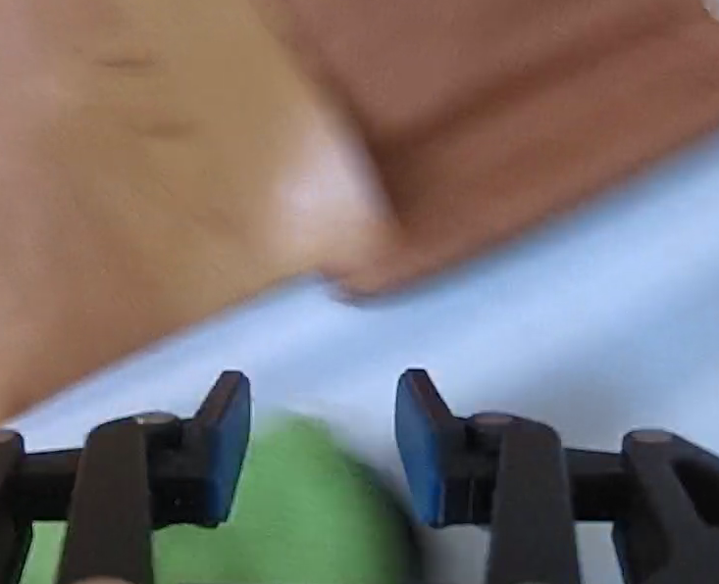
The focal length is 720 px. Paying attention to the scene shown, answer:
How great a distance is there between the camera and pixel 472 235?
1.299 ft

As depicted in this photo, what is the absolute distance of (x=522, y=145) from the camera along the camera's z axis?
47.3cm

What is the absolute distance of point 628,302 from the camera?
0.28 m

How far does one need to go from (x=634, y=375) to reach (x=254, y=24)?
33.1 centimetres

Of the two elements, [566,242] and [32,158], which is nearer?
[566,242]

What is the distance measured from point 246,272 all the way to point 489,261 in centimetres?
19.5

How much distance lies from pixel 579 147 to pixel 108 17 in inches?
12.55

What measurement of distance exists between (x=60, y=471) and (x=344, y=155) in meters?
0.40

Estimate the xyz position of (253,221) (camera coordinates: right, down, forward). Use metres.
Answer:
(-0.073, -0.048, 0.491)

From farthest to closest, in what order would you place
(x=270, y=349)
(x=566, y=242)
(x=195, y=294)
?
(x=195, y=294), (x=270, y=349), (x=566, y=242)

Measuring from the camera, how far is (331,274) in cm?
46.6

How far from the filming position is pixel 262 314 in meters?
0.48

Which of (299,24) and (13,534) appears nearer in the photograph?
(13,534)

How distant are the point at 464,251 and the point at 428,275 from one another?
0.079ft

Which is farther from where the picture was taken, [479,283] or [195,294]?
[195,294]

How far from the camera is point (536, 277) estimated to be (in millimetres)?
340

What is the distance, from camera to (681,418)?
21.7 cm

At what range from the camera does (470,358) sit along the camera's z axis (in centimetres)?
31.0

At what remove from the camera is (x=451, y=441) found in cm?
9.8

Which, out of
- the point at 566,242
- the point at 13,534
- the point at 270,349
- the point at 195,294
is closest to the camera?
the point at 13,534

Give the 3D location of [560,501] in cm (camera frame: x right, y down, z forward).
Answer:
(2.2, 2.4, 7.6)

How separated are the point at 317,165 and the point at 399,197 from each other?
0.196 feet

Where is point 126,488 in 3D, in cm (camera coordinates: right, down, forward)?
(-2.6, 2.2, 7.6)
